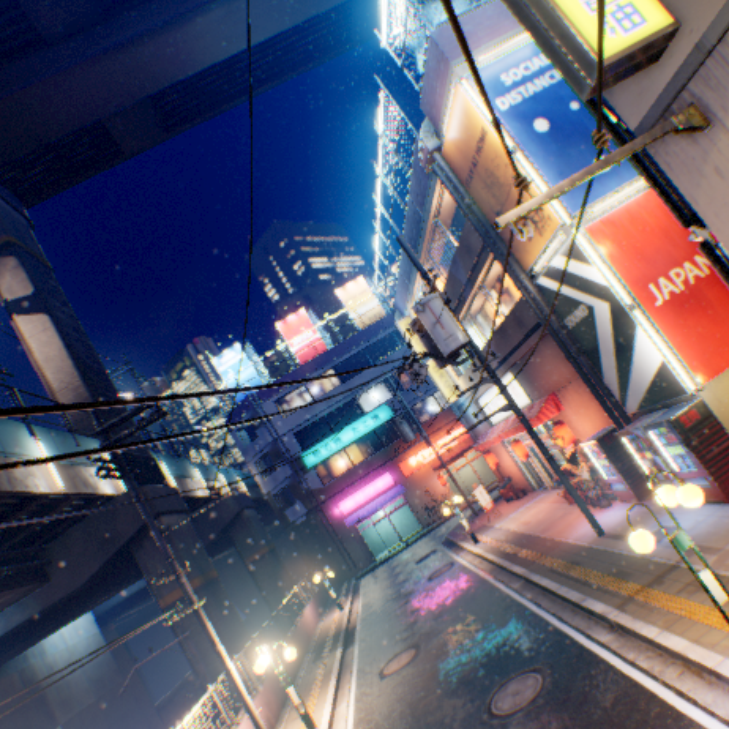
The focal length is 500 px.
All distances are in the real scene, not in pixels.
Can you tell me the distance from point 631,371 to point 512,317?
533 cm

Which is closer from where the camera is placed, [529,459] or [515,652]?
[515,652]

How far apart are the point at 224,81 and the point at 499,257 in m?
20.3

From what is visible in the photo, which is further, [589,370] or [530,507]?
[530,507]

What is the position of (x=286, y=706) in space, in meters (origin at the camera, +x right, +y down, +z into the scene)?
(-2.40, 10.73, 15.27)

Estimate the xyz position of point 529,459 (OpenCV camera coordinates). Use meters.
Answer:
(7.72, 4.49, 22.80)

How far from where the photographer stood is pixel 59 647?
2501 cm

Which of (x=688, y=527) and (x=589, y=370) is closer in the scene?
(x=688, y=527)

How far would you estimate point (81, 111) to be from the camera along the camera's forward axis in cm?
2280

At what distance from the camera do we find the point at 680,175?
5.18 metres

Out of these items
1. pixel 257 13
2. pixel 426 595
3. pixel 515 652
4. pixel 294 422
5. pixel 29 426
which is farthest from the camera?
pixel 294 422

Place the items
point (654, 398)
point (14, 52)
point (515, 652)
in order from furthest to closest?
point (14, 52) → point (654, 398) → point (515, 652)

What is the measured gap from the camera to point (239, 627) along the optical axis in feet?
67.4

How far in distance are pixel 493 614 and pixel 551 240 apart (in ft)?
31.8

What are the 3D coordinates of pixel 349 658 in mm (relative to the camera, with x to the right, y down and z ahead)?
(-464, 10232, 16892)

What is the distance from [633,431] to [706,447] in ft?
5.70

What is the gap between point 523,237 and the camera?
4426 millimetres

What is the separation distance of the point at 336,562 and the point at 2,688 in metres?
20.5

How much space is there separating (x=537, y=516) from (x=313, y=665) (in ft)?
33.3

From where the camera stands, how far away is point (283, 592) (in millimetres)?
31744

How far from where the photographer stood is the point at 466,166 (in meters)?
14.0

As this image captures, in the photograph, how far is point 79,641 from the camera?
26.6 meters

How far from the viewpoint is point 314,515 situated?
122ft
